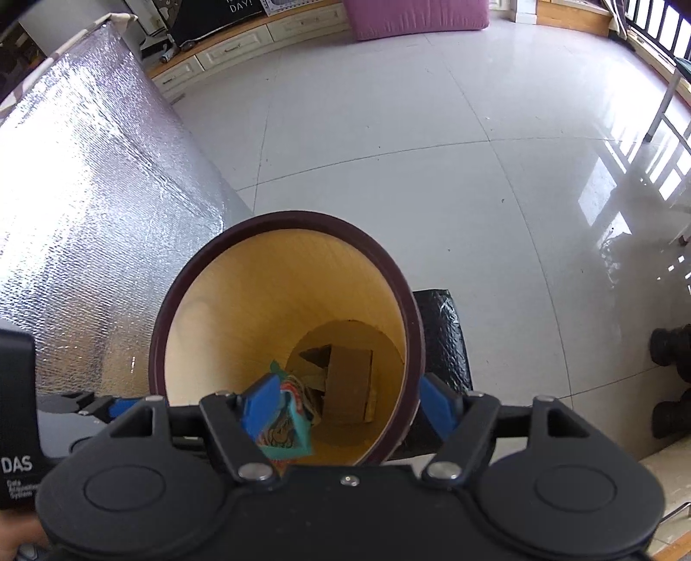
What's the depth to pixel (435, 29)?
Approximately 45.5 inches.

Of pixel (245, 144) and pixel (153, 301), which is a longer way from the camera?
Pixel (245, 144).

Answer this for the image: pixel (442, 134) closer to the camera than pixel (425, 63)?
Yes.

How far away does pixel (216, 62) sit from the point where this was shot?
Approximately 55.6 inches.

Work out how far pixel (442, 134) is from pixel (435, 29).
Approximately 34.3 inches.

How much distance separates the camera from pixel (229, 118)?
Approximately 47.9 inches.

